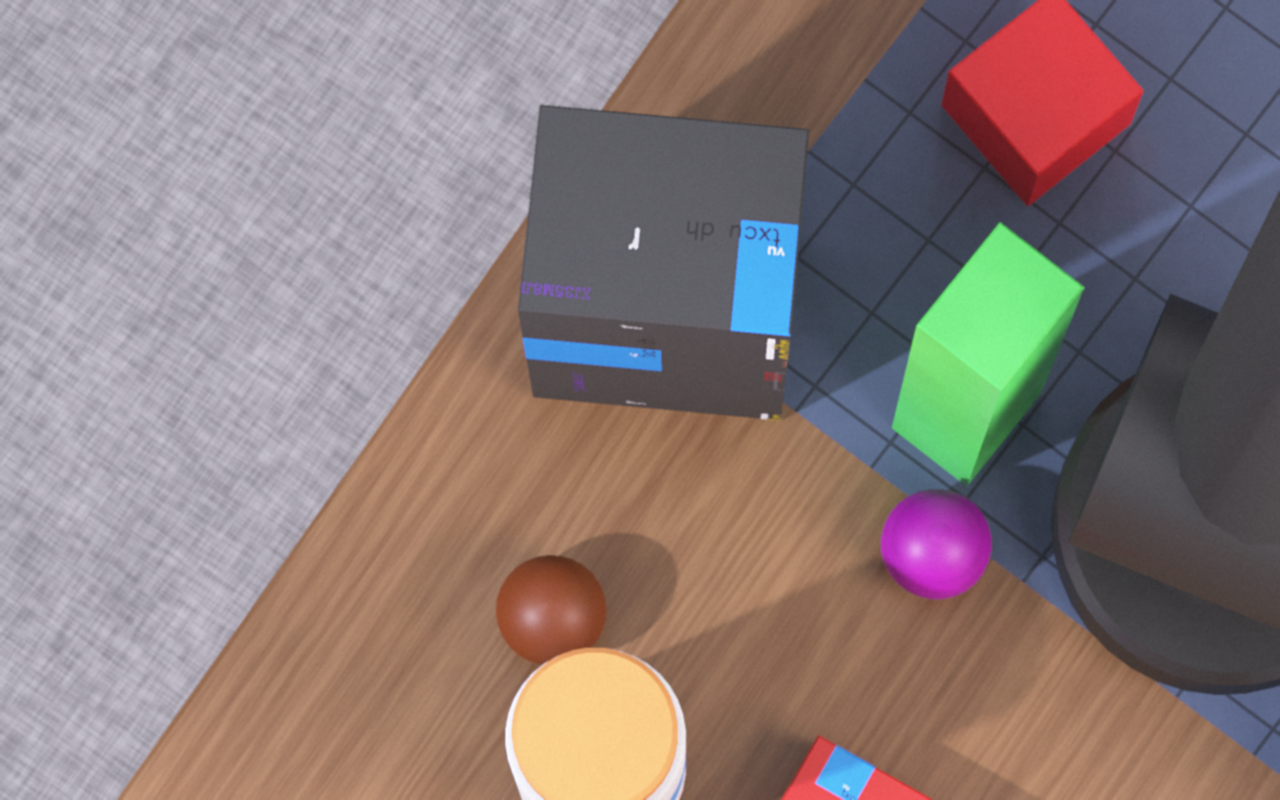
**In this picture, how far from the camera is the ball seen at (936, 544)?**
161 centimetres.

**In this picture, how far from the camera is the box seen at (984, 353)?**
148 centimetres.

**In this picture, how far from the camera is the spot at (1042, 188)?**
166 centimetres.

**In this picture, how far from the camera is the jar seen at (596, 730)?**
152 centimetres.

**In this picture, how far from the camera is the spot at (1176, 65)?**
169 centimetres.

